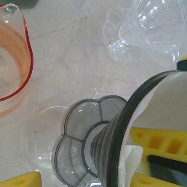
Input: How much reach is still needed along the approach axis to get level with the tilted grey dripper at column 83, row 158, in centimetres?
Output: It's 5.3 cm.
